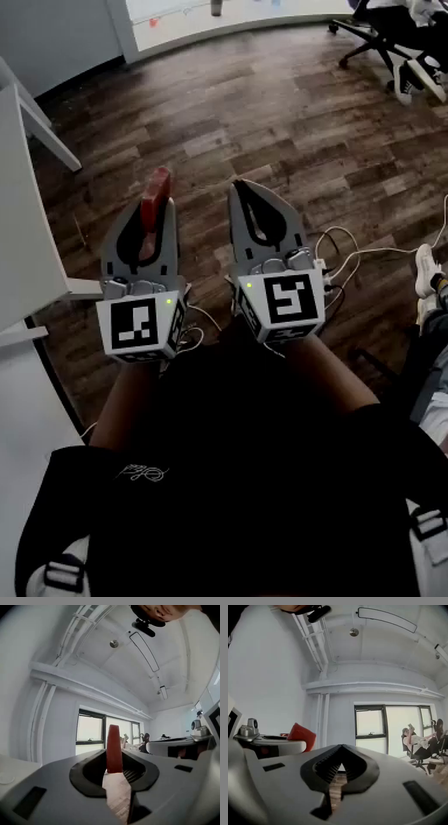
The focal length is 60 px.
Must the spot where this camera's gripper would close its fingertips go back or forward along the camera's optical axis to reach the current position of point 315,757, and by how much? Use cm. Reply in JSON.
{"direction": "back", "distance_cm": 4.0}

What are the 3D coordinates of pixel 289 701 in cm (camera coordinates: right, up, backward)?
(-86.9, 23.5, -101.8)

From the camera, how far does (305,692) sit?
57.00 inches

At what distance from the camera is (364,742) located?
5.222 feet

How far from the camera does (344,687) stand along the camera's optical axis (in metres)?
1.336

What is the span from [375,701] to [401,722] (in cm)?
114.8

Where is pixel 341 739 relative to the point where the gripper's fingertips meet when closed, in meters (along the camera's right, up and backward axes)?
(0.075, -0.507, -1.326)

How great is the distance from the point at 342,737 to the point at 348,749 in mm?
1434

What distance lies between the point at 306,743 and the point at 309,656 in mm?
2260

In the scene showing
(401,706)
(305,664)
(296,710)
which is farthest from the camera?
(401,706)

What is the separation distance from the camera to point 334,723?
1.536m

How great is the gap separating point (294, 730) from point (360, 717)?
1.800 m

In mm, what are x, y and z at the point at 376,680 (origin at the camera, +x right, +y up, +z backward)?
(753, 683, -1044)

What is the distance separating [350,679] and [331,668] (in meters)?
1.064

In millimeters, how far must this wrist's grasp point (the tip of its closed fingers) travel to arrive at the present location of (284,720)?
1196

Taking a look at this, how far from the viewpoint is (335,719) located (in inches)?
61.10

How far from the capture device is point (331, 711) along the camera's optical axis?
161.1cm

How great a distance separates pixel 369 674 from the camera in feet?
4.868

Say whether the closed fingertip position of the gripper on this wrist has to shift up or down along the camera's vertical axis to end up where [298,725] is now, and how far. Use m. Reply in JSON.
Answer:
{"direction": "up", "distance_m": 0.027}

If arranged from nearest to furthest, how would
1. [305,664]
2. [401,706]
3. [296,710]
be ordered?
[296,710], [305,664], [401,706]

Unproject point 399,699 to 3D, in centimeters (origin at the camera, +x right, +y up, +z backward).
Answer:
(174.3, 44.4, -134.8)

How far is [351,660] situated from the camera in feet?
5.372

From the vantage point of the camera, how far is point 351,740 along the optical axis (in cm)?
138.9

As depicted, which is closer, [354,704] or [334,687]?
[334,687]

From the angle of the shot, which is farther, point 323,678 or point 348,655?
point 348,655

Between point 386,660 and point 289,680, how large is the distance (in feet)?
9.241

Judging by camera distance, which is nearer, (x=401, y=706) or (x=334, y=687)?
(x=334, y=687)
